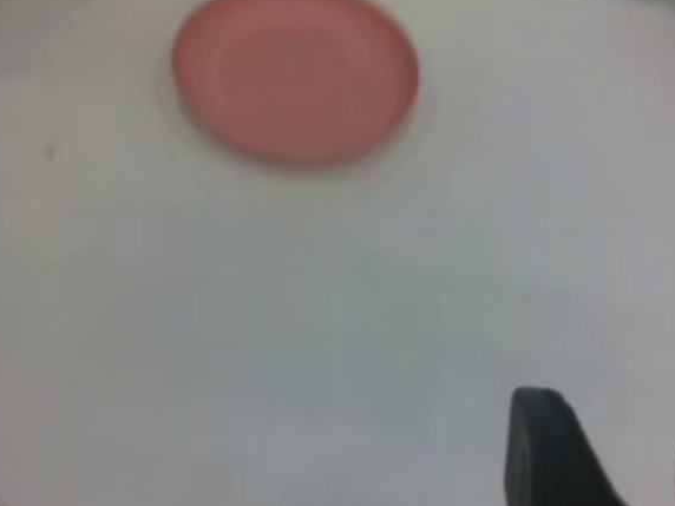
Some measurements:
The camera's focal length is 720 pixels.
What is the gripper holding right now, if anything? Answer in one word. Nothing
I'd like to know the distance between the pink plate located at (x=296, y=72) and the point at (x=284, y=434). About 12.4 inches.
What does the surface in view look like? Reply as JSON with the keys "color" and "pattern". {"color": "pale grey", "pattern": "mostly plain"}
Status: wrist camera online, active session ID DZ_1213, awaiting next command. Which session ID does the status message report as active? The active session ID is DZ_1213.
Depth estimate for the point at (x=331, y=457), please. About 17.5 inches.
The pink plate located at (x=296, y=72) or the point at (x=474, y=395): which one is farther away from the camera? The pink plate located at (x=296, y=72).
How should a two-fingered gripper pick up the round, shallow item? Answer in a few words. Pinch it gently by the rim.
